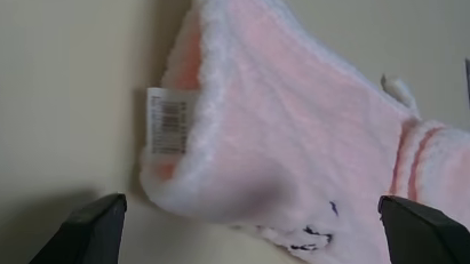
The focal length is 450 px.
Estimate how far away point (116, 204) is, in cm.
11.7
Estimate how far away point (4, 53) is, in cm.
12.4
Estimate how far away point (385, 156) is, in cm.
26.3
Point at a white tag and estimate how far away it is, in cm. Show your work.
Location: (169, 108)
Opposite edges: (165, 161), (172, 90)
Size in the image = √((172 - 165)² + (161 - 90)²) = 71 px
Real size ≈ 2.3 cm
Distance = focal length · real size / size in the image = 450 · 2.3 / 71 = 14.6 cm
